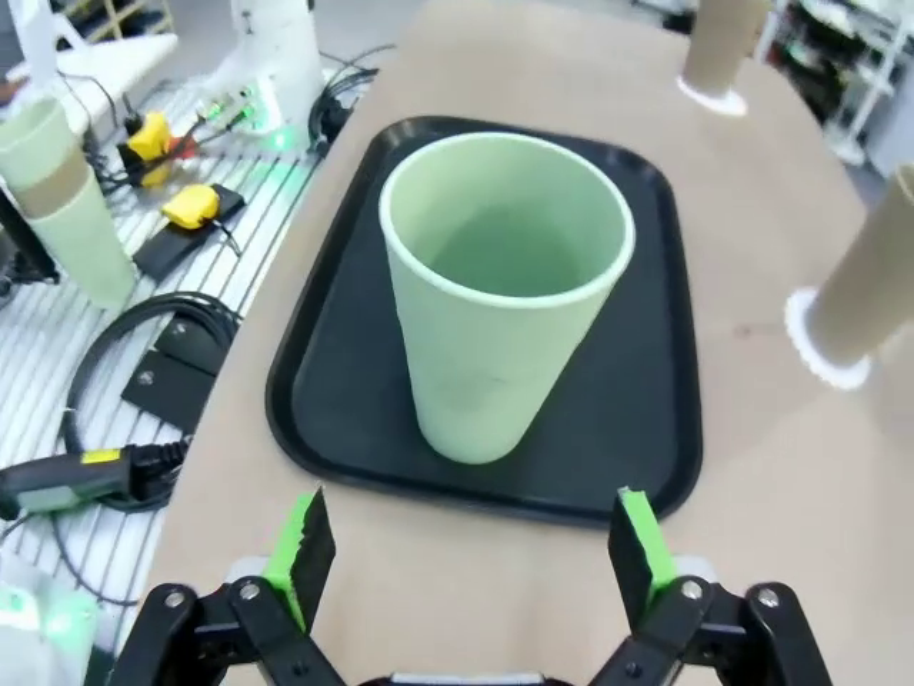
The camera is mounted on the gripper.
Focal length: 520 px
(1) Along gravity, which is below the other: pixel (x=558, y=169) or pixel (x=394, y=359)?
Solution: It's pixel (x=394, y=359).
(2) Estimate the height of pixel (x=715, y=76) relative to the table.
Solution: It's 3.5 centimeters up.
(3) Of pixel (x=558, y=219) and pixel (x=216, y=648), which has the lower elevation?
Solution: Pixel (x=558, y=219) is lower.
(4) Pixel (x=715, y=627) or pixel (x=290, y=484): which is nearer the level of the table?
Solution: Pixel (x=290, y=484) is lower.
